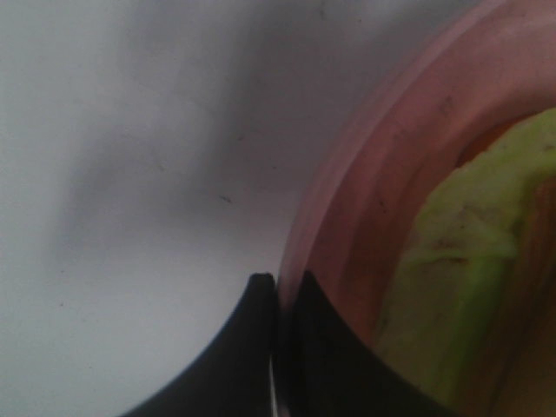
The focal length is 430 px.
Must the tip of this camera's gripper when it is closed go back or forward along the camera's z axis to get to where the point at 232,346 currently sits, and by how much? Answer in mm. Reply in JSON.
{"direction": "back", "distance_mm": 40}

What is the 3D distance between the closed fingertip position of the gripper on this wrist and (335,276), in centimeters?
2.0

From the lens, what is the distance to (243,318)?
3.56 inches

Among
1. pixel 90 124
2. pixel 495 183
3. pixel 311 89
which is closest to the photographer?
pixel 495 183

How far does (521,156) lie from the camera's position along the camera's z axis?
12.8 centimetres

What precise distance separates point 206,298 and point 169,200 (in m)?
0.05

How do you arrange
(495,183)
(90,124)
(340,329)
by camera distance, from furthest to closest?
(90,124) → (495,183) → (340,329)

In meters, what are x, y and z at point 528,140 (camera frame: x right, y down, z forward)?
(0.073, -0.015, 0.128)

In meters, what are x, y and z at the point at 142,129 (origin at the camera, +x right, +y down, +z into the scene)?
(-0.049, -0.023, 0.158)

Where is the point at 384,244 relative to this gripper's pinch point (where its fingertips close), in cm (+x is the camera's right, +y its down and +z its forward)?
(3.2, -1.5, 1.1)

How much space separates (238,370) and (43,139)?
0.12 meters

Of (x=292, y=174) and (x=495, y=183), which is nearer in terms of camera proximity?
(x=495, y=183)

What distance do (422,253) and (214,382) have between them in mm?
84

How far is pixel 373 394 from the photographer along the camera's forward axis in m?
0.06

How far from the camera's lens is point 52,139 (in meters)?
0.15

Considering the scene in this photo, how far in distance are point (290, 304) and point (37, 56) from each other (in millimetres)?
113

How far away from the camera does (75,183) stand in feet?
0.52

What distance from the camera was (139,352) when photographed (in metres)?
0.19

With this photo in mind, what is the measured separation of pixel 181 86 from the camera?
158 millimetres

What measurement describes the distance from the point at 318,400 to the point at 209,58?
0.13m

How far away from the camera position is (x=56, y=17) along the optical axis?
0.453ft

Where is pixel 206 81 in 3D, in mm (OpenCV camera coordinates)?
(-26, -41, 160)

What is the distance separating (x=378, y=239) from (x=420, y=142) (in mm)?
31

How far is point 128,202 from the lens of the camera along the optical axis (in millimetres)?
166

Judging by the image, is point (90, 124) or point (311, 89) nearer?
point (90, 124)

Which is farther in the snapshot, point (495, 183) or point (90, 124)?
point (90, 124)

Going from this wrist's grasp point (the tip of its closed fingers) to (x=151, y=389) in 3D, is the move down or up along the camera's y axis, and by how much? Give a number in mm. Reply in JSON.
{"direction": "down", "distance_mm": 58}
